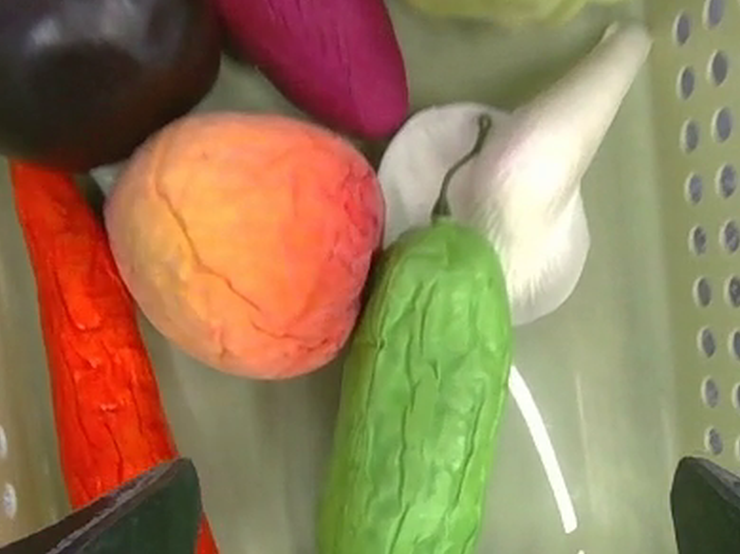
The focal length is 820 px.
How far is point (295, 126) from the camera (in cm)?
18.1
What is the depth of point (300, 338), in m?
0.183
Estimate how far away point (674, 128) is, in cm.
23.9
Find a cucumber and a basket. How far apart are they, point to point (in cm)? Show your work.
Cucumber: at (429, 346), depth ≈ 19.4 cm
Basket: at (703, 355), depth ≈ 24.2 cm
Difference in the image plane ≈ 8.0 cm
Depth difference = 24.2 - 19.4 = 4.8 cm
Straight-line distance = sqrt(difference in the image plane^2 + depth difference^2) = sqrt(8.0^2 + 4.8^2) = 9.3 cm
